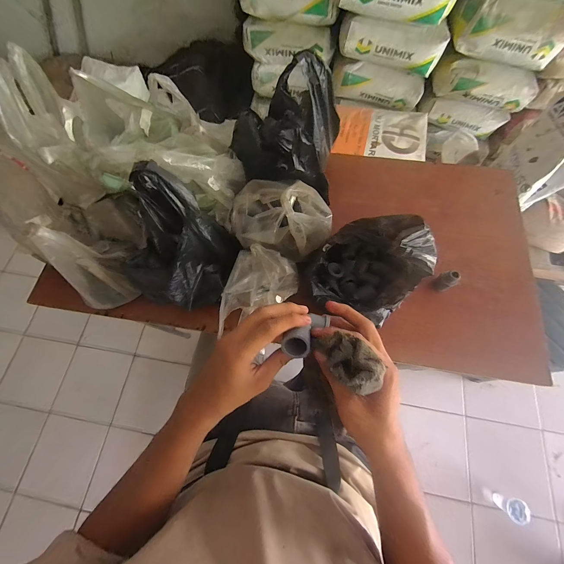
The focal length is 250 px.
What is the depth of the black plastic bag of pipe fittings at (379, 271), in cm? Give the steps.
Opposite edges: (324, 304), (414, 214)
Physical size ≈ 21.7 cm
Size in pixels = √((414 − 324)² + (304 − 214)²) = 127 px
Distance = focal length × physical size / size in pixels = 250 × 21.7 / 127 = 42.7 cm
